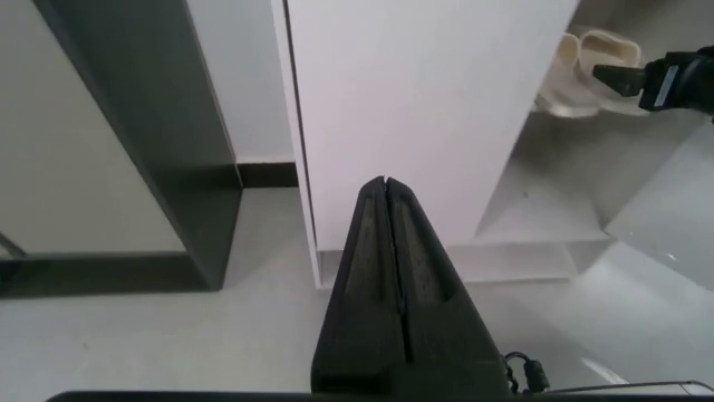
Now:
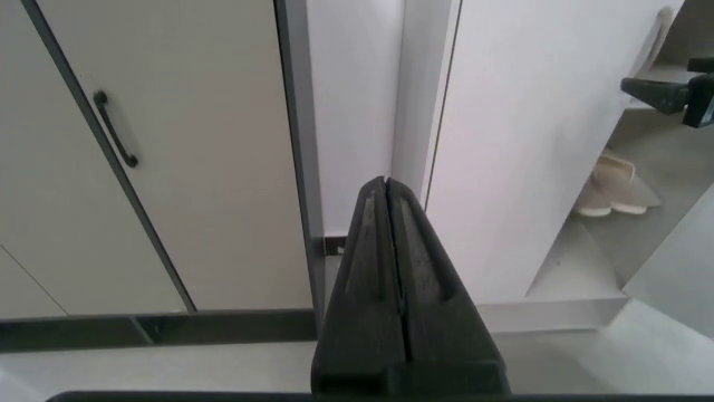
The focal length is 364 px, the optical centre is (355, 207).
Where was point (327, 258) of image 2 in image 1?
[244, 191]
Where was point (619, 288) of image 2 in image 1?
[601, 228]
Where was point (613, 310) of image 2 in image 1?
[592, 255]
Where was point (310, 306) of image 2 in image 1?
[181, 249]
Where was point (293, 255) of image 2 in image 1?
[123, 174]
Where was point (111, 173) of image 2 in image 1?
out of view
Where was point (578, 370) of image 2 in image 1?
[541, 329]
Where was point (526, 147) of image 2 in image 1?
out of view
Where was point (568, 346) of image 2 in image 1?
[531, 300]
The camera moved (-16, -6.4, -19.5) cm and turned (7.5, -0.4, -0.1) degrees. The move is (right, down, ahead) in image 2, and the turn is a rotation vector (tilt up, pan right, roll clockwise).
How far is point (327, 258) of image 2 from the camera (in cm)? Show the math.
In image 1: (244, 191)
Lens distortion: small
Without the rotation = (244, 191) rotated by (-7.5, 0.4, 0.1) degrees = (246, 239)
Parallax in x = 246 - 327 = -81 px
Pixels from centre = 246 - 355 = -109 px
Depth = (focal length * move right - pixels from centre * move ahead) / parallax = (364 * (-16) - (-109) * (-19.5)) / (-81) = (-5824 - 2125.5) / (-81) = -7949.5 / (-81) = 98.1 cm
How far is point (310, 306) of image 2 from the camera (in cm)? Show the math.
In image 1: (181, 249)
Lens distortion: small
Without the rotation = (181, 249) rotated by (-7.5, 0.4, 0.1) degrees = (180, 298)
Parallax in x = 180 - 310 = -130 px
Pixels from centre = 180 - 355 = -175 px
Depth = (focal length * move right - pixels from centre * move ahead) / parallax = (364 * (-16) - (-175) * (-19.5)) / (-130) = (-5824 - 3412.5) / (-130) = -9236.5 / (-130) = 71.0 cm
